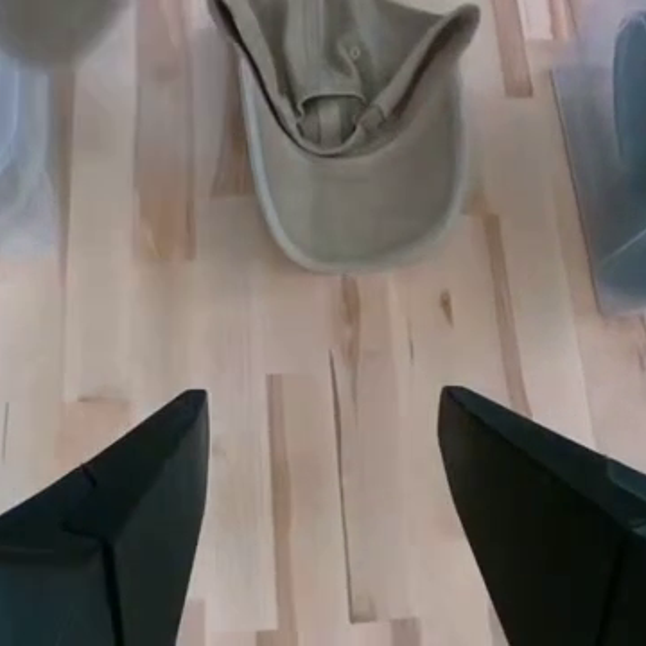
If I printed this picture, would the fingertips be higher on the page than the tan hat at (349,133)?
No.
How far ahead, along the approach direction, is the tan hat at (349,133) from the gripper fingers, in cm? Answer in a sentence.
The along-axis distance from the fingertips to the tan hat at (349,133) works out to 34.5cm.
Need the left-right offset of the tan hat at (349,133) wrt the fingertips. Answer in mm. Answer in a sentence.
The lateral shift required before the jaws line up with the tan hat at (349,133) is 38mm right.
